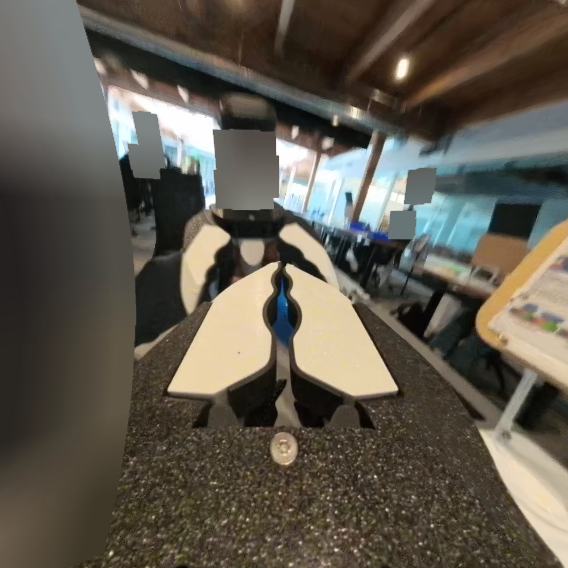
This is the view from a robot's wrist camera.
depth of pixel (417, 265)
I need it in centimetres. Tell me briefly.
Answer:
Pixel (417, 265) sits 216.2 centimetres from the camera.
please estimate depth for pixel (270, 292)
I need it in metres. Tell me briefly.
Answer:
In this image, the depth of pixel (270, 292) is roughly 0.101 metres.
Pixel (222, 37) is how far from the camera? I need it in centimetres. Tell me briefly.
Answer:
Pixel (222, 37) is at a depth of 381.7 centimetres.
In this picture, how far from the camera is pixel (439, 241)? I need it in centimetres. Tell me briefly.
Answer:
In this image, the depth of pixel (439, 241) is roughly 485.7 centimetres.
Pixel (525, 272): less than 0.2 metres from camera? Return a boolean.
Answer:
false
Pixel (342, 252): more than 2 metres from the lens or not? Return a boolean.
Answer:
true
